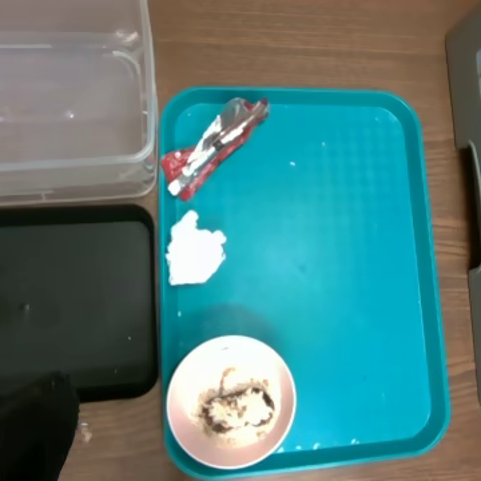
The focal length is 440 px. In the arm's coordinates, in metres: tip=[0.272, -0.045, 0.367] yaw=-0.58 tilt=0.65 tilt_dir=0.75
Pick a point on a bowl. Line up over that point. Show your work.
Bowl: pixel (226, 354)
Where the gripper would land: (223, 336)
Error right in the picture ≈ 0.004 m
Error up in the picture ≈ -0.019 m
Picture right, in the arm's axes = (cos(yaw), sin(yaw)) = (cos(-0.58), sin(-0.58)) = (0.836, -0.548)
Picture up, in the arm's axes = (-sin(yaw), cos(yaw)) = (0.548, 0.836)
Move = error right · picture right + error up · picture up = 0.004 · (0.836, -0.548) + (-0.019) · (0.548, 0.836) = (-0.007, -0.018) m
New position = tip + move = (0.272, -0.045) + (-0.007, -0.018) = (0.265, -0.063) m
Length of the move = √((-0.007)² + (-0.018)²) = 0.019 m
Lined up to begin with (within 0.02 m)? 0.019 < 0.02, so yes
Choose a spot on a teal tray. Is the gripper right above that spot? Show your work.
Teal tray: pixel (321, 287)
Where the gripper would land: (223, 336)
Error right in the picture ≈ 0.107 m
Error up in the picture ≈ 0.051 m
Picture right, in the arm's axes = (cos(yaw), sin(yaw)) = (cos(-0.58), sin(-0.58)) = (0.836, -0.548)
Picture up, in the arm's axes = (-sin(yaw), cos(yaw)) = (0.548, 0.836)
Move = error right · picture right + error up · picture up = 0.107 · (0.836, -0.548) + 0.051 · (0.548, 0.836) = (0.117, -0.016) m
New position = tip + move = (0.272, -0.045) + (0.117, -0.016) = (0.389, -0.061) m
Length of the move = √(0.117² + (-0.016)²) = 0.118 m
Lined up (within 0.02 m)? 0.118 ≥ 0.02, so no
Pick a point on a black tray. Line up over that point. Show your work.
Black tray: pixel (7, 293)
Where the gripper would land: (223, 336)
Error right in the picture ≈ -0.214 m
Error up in the picture ≈ 0.040 m
Picture right, in the arm's axes = (cos(yaw), sin(yaw)) = (cos(-0.58), sin(-0.58)) = (0.836, -0.548)
Picture up, in the arm's axes = (-sin(yaw), cos(yaw)) = (0.548, 0.836)
Move = error right · picture right + error up · picture up = -0.214 · (0.836, -0.548) + 0.040 · (0.548, 0.836) = (-0.157, 0.151) m
New position = tip + move = (0.272, -0.045) + (-0.157, 0.151) = (0.115, 0.106) m
Length of the move = √((-0.157)² + 0.151²) = 0.218 m
Lined up to begin with (within 0.02 m)? 0.218 ≥ 0.02, so no
